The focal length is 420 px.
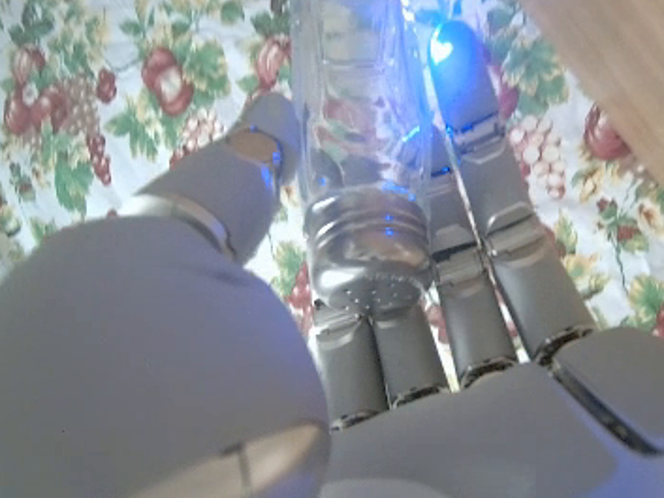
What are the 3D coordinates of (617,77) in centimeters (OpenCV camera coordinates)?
(26.3, -14.5, 36.2)

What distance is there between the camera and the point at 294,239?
1.826 ft

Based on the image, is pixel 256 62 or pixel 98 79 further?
pixel 98 79

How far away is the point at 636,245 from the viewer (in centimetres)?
41.1

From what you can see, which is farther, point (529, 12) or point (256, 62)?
point (256, 62)

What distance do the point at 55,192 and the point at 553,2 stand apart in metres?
0.711

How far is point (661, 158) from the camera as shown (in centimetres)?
37.1

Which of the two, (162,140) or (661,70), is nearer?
(661,70)

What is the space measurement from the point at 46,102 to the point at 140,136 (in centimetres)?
18.0

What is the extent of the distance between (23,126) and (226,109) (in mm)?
355

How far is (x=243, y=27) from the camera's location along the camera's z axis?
1.977 feet

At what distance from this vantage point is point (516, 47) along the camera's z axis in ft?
1.532

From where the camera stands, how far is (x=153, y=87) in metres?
0.656

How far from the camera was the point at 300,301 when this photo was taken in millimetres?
548

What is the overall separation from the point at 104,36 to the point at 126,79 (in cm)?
7.1

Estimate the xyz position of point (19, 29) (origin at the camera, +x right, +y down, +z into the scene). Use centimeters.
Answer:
(-45.5, -29.7, 76.3)

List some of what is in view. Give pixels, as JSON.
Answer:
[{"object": "salt shaker", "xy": [350, 85]}]

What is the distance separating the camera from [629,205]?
416 mm
